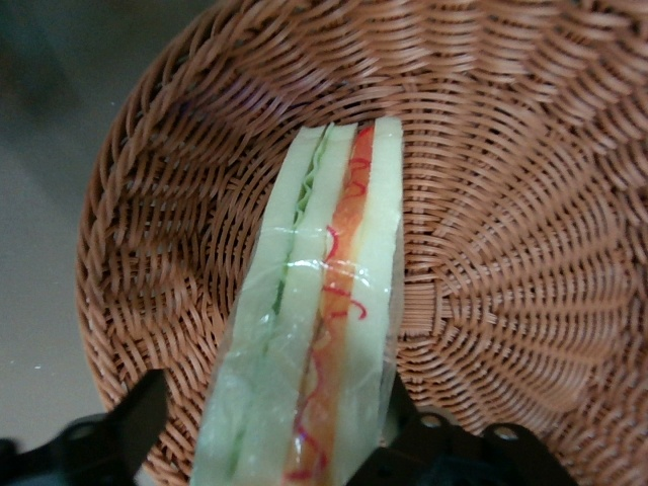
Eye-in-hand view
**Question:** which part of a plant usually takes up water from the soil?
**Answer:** the roots

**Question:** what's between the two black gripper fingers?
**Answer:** a wrapped toy sandwich

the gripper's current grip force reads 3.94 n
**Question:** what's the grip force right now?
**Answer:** the grip force is 3.94 n.

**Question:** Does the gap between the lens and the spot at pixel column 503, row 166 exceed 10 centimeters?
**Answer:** Yes.

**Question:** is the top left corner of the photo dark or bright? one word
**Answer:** dark

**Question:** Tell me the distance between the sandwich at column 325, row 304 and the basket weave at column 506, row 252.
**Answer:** 11.0 centimeters.

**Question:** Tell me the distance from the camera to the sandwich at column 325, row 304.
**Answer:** 13.0 centimeters.

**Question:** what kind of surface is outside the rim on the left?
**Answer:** a plain grey surface

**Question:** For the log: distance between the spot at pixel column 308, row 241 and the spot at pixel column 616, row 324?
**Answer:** 16.3 centimeters.

